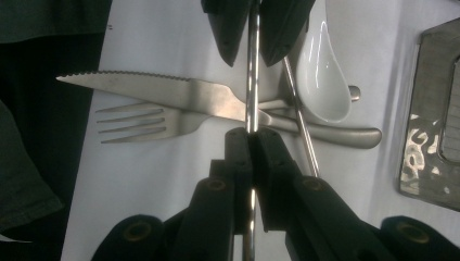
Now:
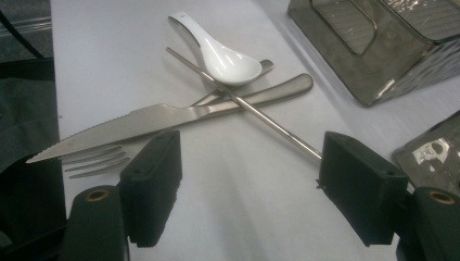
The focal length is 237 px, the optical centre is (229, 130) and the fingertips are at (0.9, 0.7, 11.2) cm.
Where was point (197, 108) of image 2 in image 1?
[258, 111]
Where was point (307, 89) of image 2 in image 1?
[367, 147]
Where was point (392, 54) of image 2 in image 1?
out of view
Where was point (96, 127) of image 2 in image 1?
[146, 76]
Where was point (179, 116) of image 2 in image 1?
[234, 110]
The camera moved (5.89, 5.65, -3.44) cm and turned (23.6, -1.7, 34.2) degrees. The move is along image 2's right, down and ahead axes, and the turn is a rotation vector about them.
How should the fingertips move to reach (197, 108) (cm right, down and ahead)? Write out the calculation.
In image 1: (258, 111)
Lens distortion: small
Without the rotation = (258, 111) rotated by (-23.6, 1.7, -34.2) degrees = (279, 189)
Parallax in x = 279 - 197 = 82 px
Pixels from centre = 279 - 229 = 50 px
Depth = (focal length * move right - pixels from centre * move ahead) / parallax = (237 * 5.89 - 50 * (-3.44)) / 82 = (1395.93 - (-172)) / 82 = 1567.93 / 82 = 19.1 cm
Right of the camera = (x - centre x) * depth / focal length = (197 - 229) * 19.1 / 237 = -2.6 cm
Down from the camera = (y - centre y) * depth / focal length = (108 - 130) * 19.1 / 237 = -1.8 cm
Offset = (right, down, depth) - fingertips = (-2.6, -1.8, 19.1) - (0.9, 0.7, 11.2) = (-3.5, -2.5, 7.9) cm
Is that point where the fingertips would close? no
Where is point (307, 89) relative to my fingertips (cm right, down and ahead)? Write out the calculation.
In image 1: (367, 147)
Lens distortion: small
Without the rotation = (367, 147) rotated by (-23.6, 1.7, -34.2) degrees = (396, 155)
Parallax in x = 396 - 307 = 89 px
Pixels from centre = 396 - 229 = 167 px
Depth = (focal length * move right - pixels from centre * move ahead) / parallax = (237 * 5.89 - 167 * (-3.44)) / 89 = (1395.93 - (-574.48)) / 89 = 1970.41 / 89 = 22.1 cm
Right of the camera = (x - centre x) * depth / focal length = (307 - 229) * 22.1 / 237 = 7.3 cm
Down from the camera = (y - centre y) * depth / focal length = (89 - 130) * 22.1 / 237 = -3.8 cm
Offset = (right, down, depth) - fingertips = (7.3, -3.8, 22.1) - (0.9, 0.7, 11.2) = (6.4, -4.5, 10.9) cm
Is that point where the fingertips would close? no
